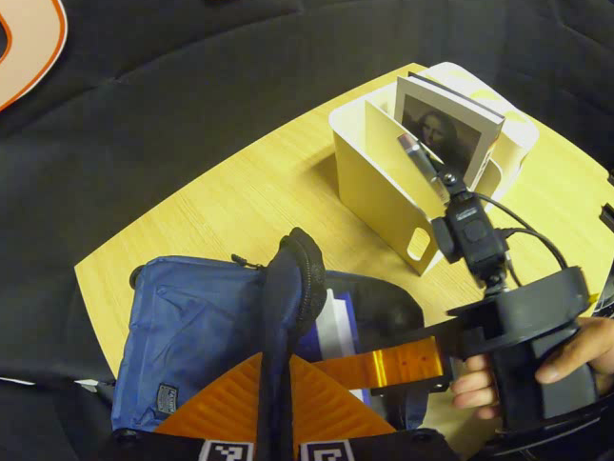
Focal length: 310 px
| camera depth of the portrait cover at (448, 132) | 36.9 cm |
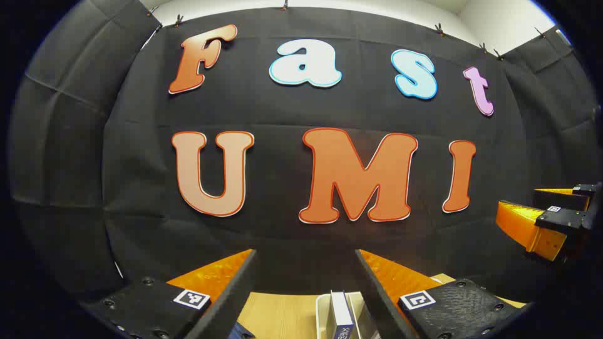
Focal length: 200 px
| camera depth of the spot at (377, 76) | 57.1 cm |
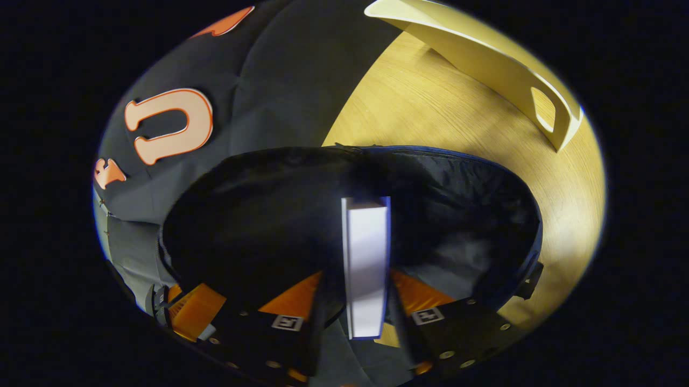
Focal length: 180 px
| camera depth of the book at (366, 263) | 12.1 cm |
